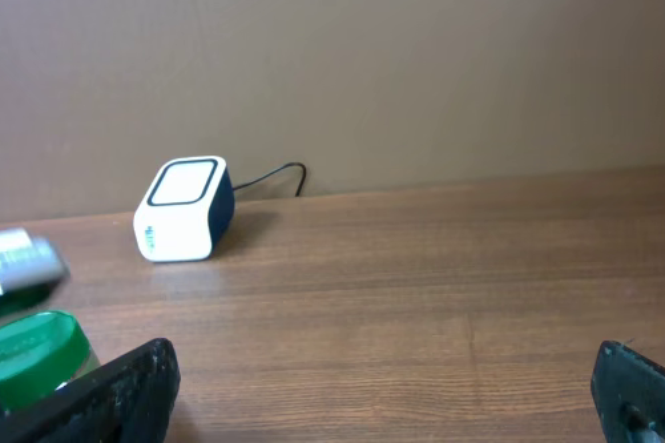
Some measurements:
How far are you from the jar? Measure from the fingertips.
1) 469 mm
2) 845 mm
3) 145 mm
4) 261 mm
4) 261 mm
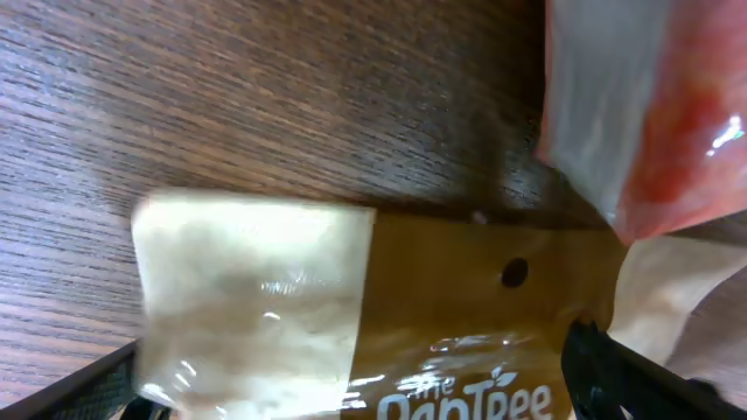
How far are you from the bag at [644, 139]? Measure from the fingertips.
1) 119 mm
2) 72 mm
2) 72 mm
